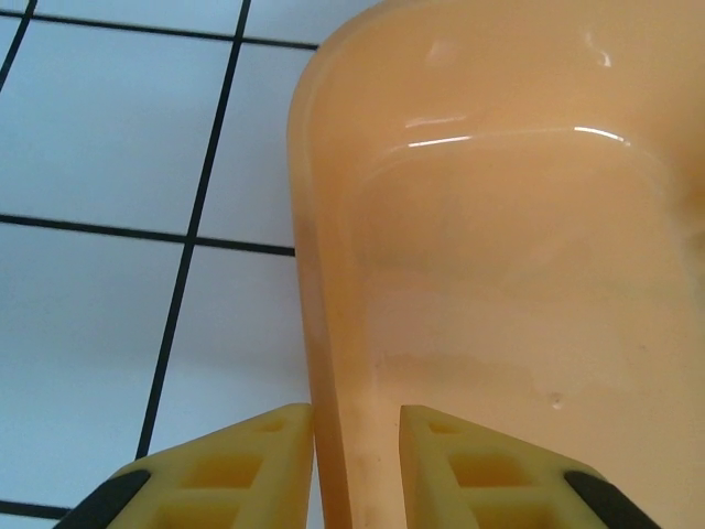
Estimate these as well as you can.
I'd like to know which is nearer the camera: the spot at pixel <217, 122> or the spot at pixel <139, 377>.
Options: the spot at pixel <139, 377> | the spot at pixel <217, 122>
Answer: the spot at pixel <139, 377>
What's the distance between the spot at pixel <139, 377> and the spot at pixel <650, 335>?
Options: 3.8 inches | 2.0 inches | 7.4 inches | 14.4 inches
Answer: 7.4 inches
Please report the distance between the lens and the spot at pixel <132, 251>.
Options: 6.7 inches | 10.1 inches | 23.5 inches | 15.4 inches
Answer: 6.7 inches
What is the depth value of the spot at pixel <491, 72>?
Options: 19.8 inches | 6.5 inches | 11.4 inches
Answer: 6.5 inches
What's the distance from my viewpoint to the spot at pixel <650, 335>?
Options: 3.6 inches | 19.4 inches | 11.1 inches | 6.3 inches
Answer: 6.3 inches
